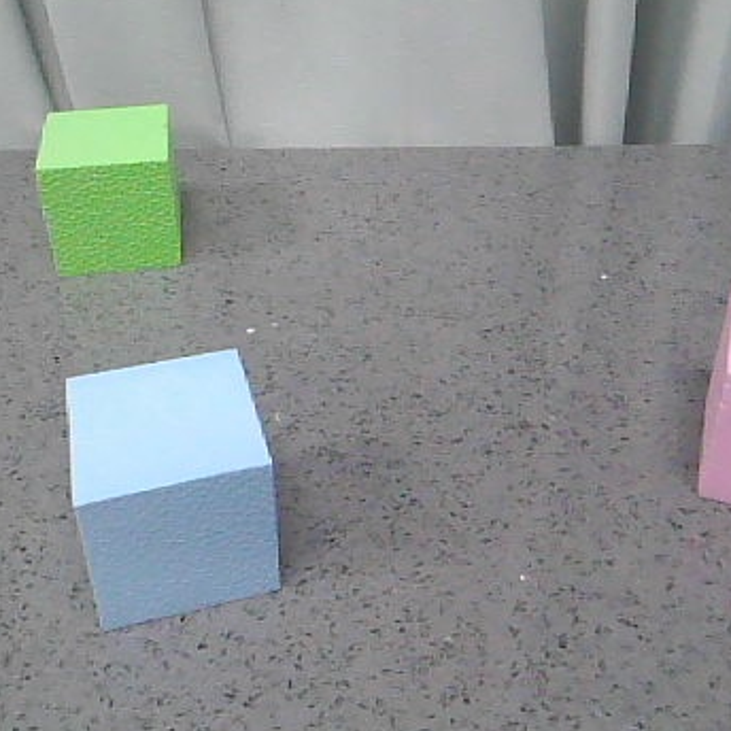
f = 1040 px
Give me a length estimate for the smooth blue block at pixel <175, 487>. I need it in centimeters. 8.3
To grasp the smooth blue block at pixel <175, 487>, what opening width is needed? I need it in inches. 2.3
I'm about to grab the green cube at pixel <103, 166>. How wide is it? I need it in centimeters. 6.3
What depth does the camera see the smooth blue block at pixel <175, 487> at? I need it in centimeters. 31.8
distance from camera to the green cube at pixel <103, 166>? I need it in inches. 19.1
